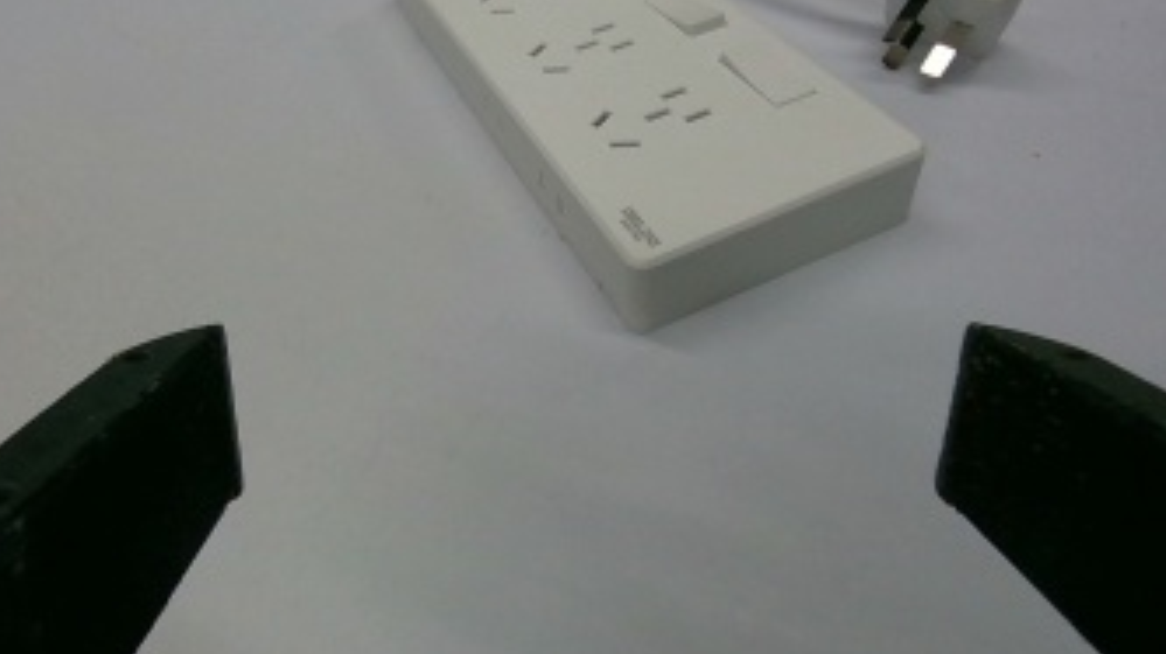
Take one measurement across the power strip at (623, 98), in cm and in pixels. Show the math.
Real size: about 9.0 cm
Edges: (519, 174), (744, 13)
Size in pixels = sqrt((744 - 519)^2 + (174 - 13)^2) = 277 px
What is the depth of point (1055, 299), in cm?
18.6
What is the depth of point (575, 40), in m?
0.244
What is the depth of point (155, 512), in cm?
7.5
